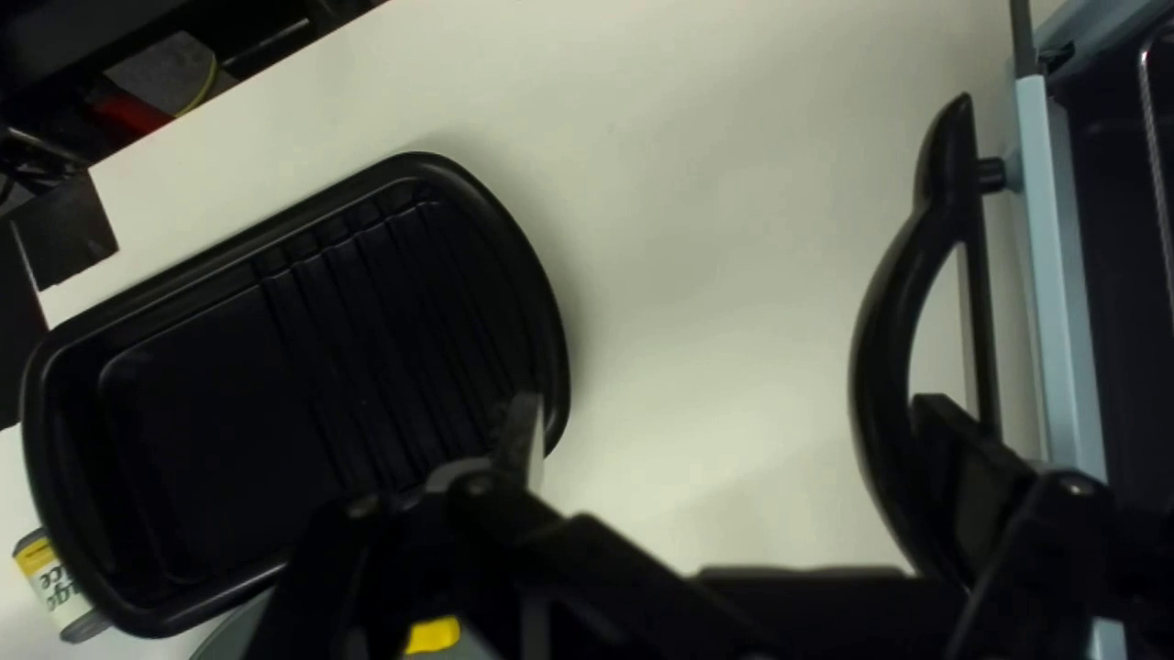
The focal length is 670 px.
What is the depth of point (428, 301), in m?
0.326
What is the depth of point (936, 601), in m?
0.090
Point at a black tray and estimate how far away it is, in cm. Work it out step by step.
Location: (303, 385)
Edges: (40, 517), (542, 268)
Size in the image = sqrt((542 - 40)^2 + (517 - 268)^2) = 560 px
Real size ≈ 25.9 cm
Depth = focal length * real size / size in the image = 670 * 25.9 / 560 = 31.0 cm
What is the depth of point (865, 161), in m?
0.310
